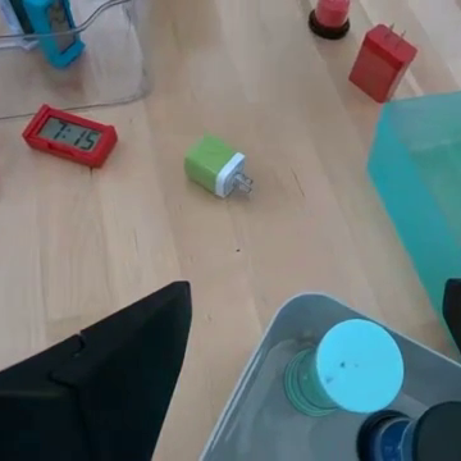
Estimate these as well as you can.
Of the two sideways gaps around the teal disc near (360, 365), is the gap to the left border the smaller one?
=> No.
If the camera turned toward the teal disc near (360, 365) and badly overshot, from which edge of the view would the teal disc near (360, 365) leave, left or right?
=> Left.
